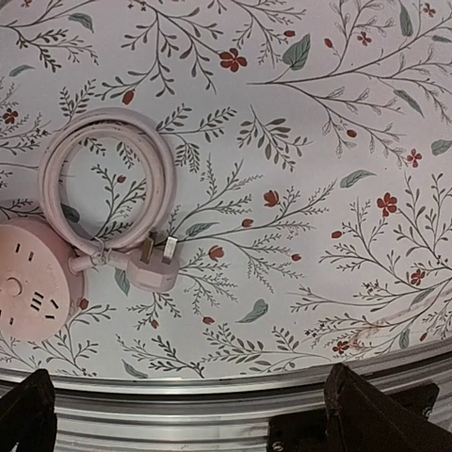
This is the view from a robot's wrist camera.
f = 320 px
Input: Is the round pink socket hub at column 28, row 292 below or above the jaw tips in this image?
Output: Above
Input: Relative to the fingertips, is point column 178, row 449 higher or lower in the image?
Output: Lower
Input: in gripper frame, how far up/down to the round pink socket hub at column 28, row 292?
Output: 55 mm down
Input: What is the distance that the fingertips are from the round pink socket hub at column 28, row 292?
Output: Around 180 mm
